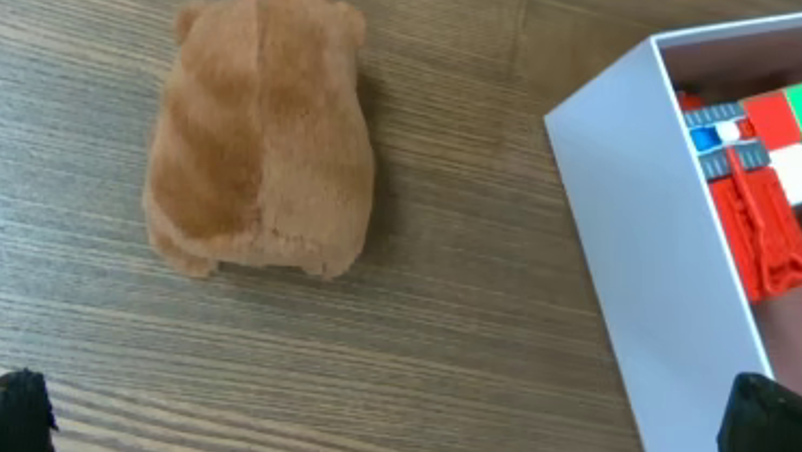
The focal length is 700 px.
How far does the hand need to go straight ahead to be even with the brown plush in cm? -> 12.3
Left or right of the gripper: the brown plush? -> left
